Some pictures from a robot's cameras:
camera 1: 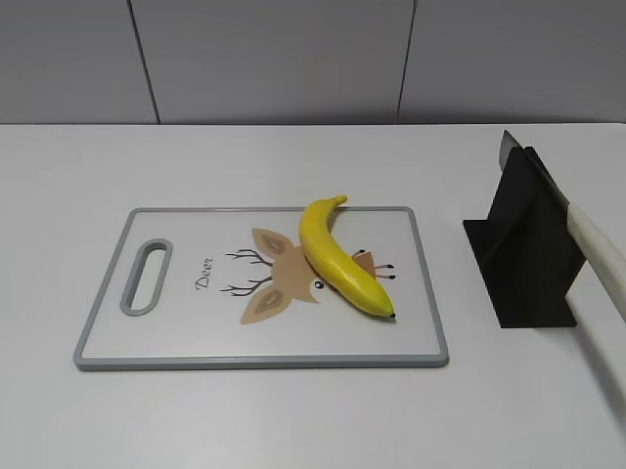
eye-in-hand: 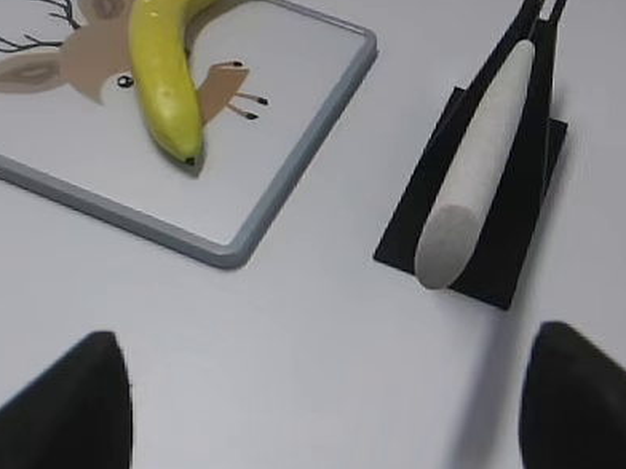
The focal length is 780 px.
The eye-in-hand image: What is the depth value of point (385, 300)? Close to 41.1 cm.
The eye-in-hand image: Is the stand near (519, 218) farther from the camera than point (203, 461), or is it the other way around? The more distant is the stand near (519, 218).
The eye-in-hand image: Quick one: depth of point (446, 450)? I'd say 36.2 cm.
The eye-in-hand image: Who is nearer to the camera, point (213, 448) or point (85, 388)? Point (85, 388) is closer to the camera.
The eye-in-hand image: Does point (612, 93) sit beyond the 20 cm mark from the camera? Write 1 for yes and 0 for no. 1
